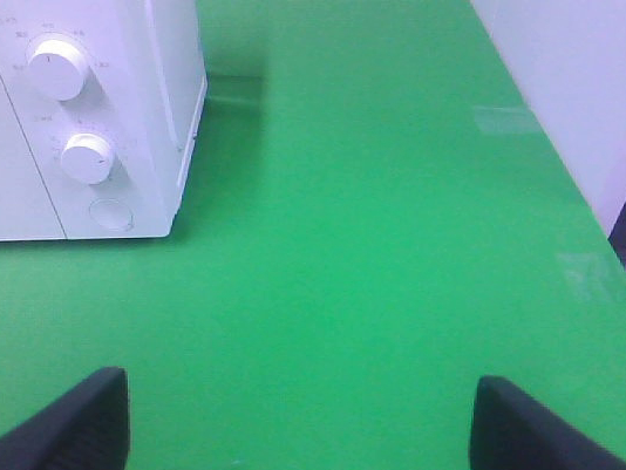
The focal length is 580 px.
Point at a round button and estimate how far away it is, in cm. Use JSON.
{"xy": [88, 152], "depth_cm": 44.2}
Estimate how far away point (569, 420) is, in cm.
41.4
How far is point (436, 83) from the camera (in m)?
0.748
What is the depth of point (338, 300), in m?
0.493
